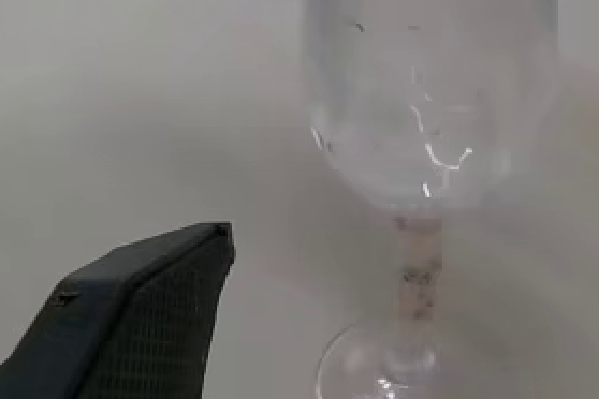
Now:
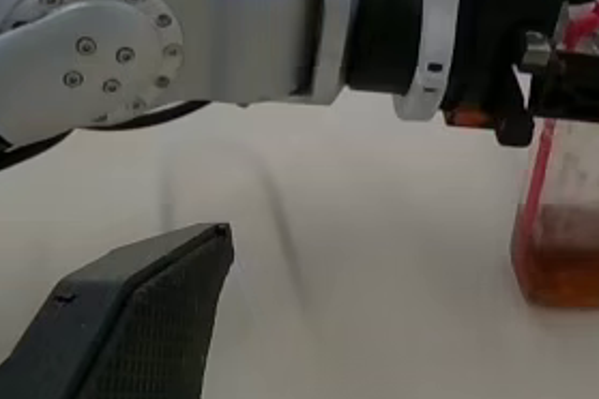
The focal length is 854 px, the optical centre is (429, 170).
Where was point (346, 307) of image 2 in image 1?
[36, 206]
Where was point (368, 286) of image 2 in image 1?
[55, 185]
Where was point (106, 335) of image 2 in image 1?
on the gripper
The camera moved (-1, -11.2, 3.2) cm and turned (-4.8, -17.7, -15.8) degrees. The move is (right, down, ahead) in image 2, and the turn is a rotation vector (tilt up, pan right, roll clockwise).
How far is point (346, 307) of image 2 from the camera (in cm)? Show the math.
In image 1: (36, 206)
Lens distortion: small
Without the rotation = (36, 206) rotated by (4.8, 17.7, 15.8) degrees = (334, 70)
Disparity in y = 70 − 307 = -237 px
Pixels from centre = 70 − 170 = -100 px
Depth = (focal length × move down − pixels from centre × move ahead) ÷ disparity = (854 × (-11.2) − (-100) × 3.2) ÷ (-237) = (-9564.8 − (-320)) ÷ (-237) = -9244.8 ÷ (-237) = 39.0 cm
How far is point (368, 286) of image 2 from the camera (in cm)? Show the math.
In image 1: (55, 185)
Lens distortion: small
Without the rotation = (55, 185) rotated by (4.8, 17.7, 15.8) degrees = (354, 55)
Disparity in y = 55 − 286 = -231 px
Pixels from centre = 55 − 170 = -115 px
Depth = (focal length × move down − pixels from centre × move ahead) ÷ disparity = (854 × (-11.2) − (-115) × 3.2) ÷ (-231) = (-9564.8 − (-368)) ÷ (-231) = -9196.8 ÷ (-231) = 39.8 cm
